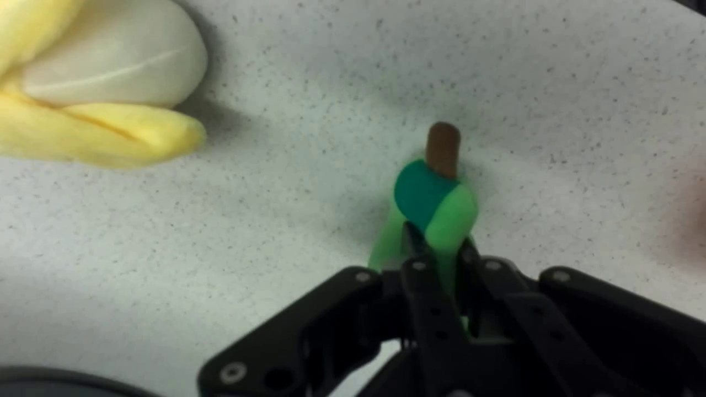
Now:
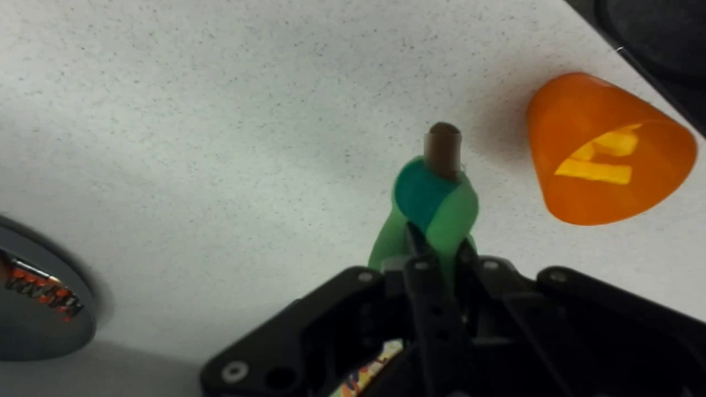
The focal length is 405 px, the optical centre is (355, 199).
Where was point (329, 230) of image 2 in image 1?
hidden
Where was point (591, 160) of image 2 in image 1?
out of view
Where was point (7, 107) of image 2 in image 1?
[107, 288]
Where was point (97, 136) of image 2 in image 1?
[196, 302]
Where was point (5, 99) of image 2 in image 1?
[104, 281]
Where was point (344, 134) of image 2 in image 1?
hidden
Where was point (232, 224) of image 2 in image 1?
hidden
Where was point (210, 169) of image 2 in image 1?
hidden
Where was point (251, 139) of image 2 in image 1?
hidden
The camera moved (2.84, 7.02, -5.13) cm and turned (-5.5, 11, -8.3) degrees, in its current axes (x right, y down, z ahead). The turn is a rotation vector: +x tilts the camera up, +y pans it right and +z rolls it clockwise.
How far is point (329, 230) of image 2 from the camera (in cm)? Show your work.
Same point in image 1: hidden, so can't triangulate
Depth by eye ≈ 37.0 cm
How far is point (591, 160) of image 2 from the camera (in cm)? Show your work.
Same point in image 1: out of view, so can't triangulate
Depth by eye ≈ 25.9 cm
